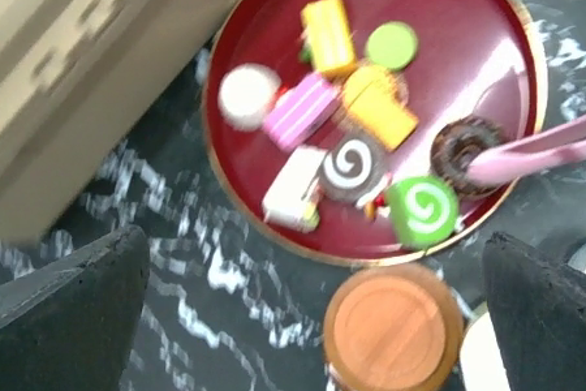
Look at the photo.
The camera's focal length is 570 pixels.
[request] Find the left/right offset of the chocolate donut at pixel 472,133 relative to the tips of the gripper. (in cm)
[reply] right 13
[request] Tool tip moves 10 centimeters along its heading. Still short of the chocolate donut at pixel 472,133 afterwards?
[reply] yes
